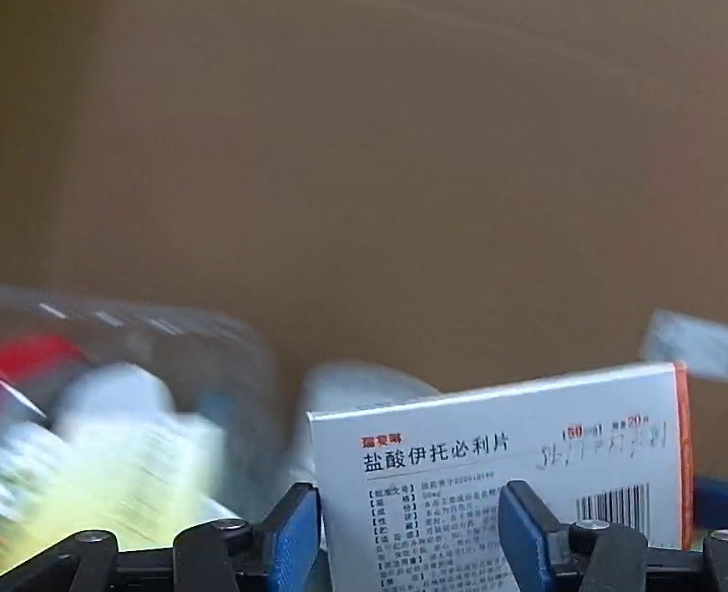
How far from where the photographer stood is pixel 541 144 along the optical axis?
390 millimetres

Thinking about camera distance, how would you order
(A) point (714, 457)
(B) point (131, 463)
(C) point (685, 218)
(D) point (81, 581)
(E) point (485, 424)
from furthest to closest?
(A) point (714, 457) > (C) point (685, 218) > (B) point (131, 463) > (E) point (485, 424) > (D) point (81, 581)

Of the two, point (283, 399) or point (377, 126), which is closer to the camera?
point (377, 126)

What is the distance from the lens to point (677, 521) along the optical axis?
0.529 ft

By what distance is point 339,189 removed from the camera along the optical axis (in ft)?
1.330

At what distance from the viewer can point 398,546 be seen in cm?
14.6

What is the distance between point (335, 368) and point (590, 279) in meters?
0.188

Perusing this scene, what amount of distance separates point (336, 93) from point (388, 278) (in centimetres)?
12.8

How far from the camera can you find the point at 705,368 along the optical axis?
17.09 inches

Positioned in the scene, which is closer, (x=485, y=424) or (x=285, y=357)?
(x=485, y=424)

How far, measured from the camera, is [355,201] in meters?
0.407

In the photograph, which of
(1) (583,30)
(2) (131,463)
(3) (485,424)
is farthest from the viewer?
(1) (583,30)

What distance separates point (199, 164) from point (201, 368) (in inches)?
5.39

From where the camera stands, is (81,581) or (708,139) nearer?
(81,581)

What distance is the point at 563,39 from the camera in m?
0.368

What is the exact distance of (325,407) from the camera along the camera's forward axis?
0.341 meters

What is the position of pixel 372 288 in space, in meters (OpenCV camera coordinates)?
(0.006, -0.005, 0.424)

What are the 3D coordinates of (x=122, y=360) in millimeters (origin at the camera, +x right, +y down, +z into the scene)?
(-166, 41, 404)

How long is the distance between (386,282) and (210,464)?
0.205m

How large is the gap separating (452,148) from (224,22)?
0.171m

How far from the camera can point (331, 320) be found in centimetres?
43.2

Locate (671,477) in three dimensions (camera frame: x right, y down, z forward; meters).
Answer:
(0.090, 0.052, 0.161)

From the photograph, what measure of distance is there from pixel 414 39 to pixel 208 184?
164 mm
